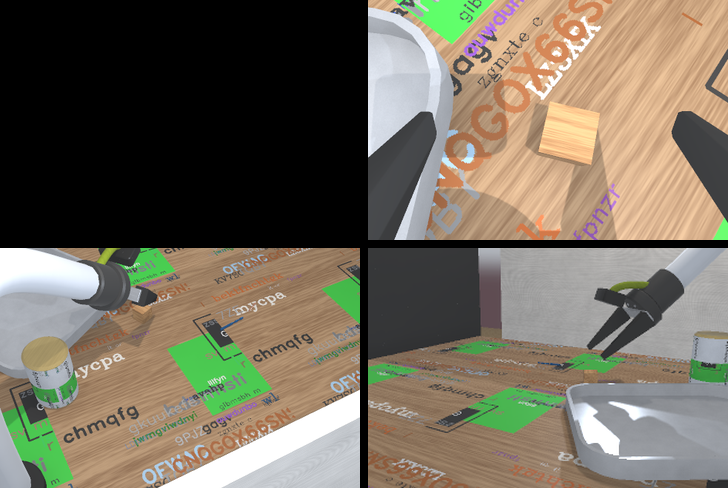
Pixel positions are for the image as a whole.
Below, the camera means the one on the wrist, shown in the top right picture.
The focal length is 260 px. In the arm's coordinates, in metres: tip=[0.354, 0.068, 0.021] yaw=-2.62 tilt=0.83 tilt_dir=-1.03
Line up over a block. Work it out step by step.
Block: pixel (569, 134)
Where the gripper would land if it went straight down: (548, 137)
Offset right in the picture ≈ 0.011 m
Offset up in the picture ≈ 0.002 m
Picture right, in the arm's axes = (cos(yaw), sin(yaw)) = (cos(-2.62), sin(-2.62)) = (-0.867, -0.498)
Picture up, in the arm's axes = (-sin(yaw), cos(yaw)) = (0.498, -0.867)
Move = offset right * picture right + offset up * picture up = 0.011 * (-0.867, -0.498) + 0.002 * (0.498, -0.867) = (-0.009, -0.007) m
New position = tip + move = (0.354, 0.068) + (-0.009, -0.007) = (0.345, 0.061) m
Distance to move = sqrt((-0.009)^2 + (-0.007)^2) = 0.011 m
Lined up before the move (within 0.02 m)? 0.011 < 0.02, so yes
